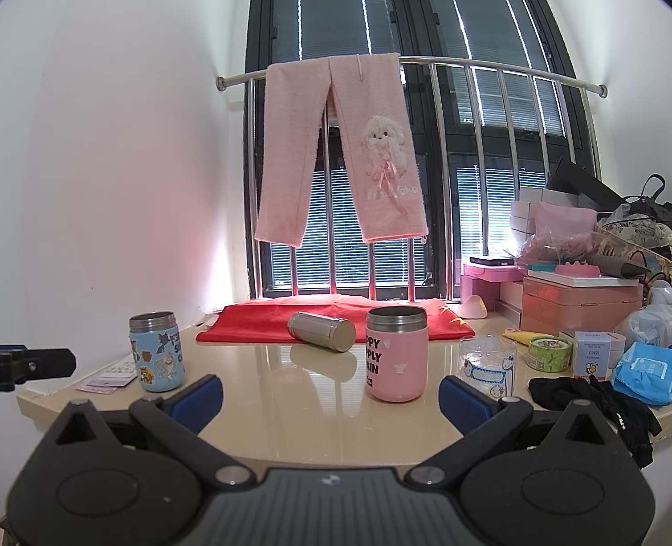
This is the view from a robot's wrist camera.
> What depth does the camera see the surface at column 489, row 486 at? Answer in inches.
1.8 in from the camera.
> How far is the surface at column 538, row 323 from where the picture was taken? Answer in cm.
59.5 cm or so.
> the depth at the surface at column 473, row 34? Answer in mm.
Close to 1084 mm.
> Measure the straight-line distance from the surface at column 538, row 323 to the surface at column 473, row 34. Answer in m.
I get 1.273 m.
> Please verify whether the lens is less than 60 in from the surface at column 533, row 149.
Yes.
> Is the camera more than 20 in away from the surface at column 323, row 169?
Yes.
